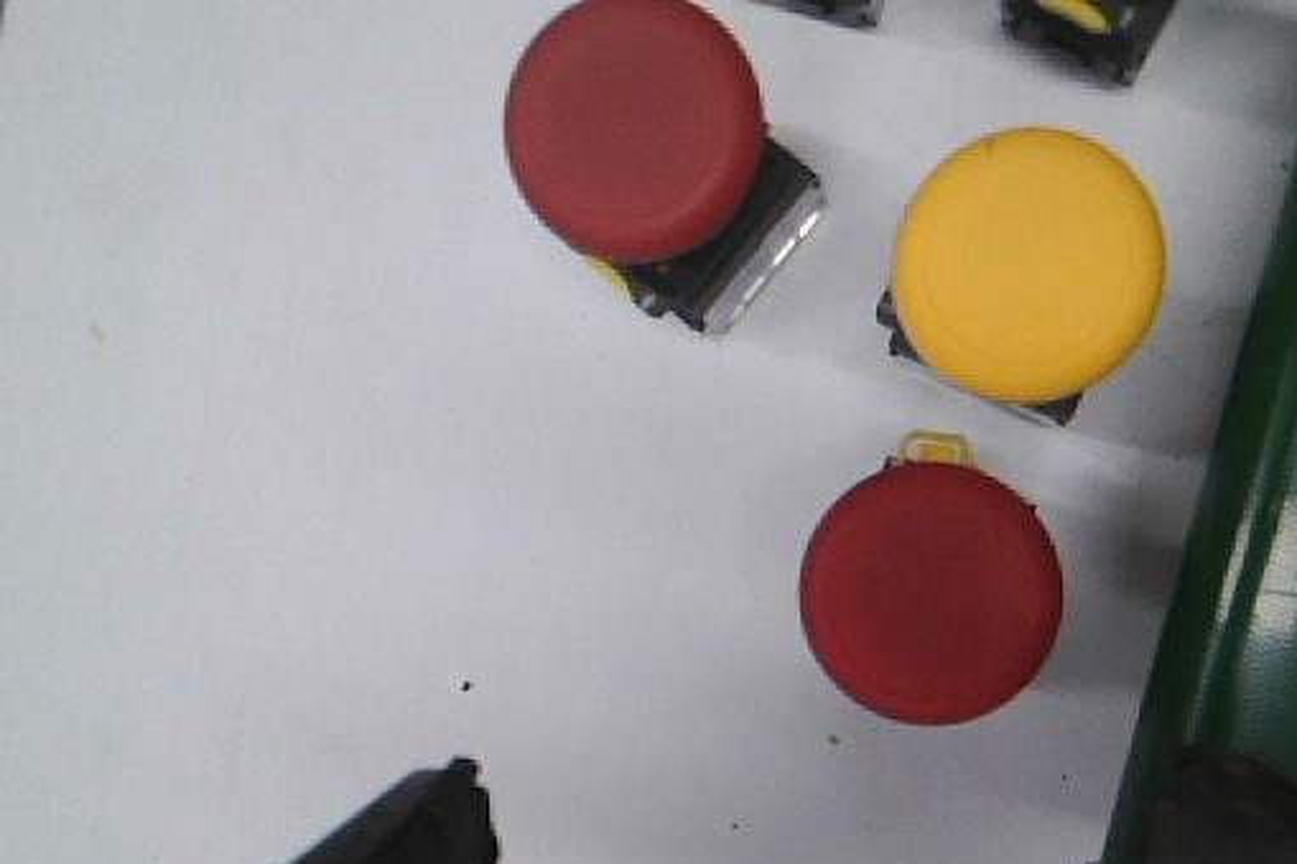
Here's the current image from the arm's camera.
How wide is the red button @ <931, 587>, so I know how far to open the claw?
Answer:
0.038 m.
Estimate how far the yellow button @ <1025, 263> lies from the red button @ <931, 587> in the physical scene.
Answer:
0.048 m.
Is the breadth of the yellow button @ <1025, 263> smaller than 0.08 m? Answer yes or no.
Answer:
Yes.
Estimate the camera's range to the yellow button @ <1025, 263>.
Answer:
0.177 m.
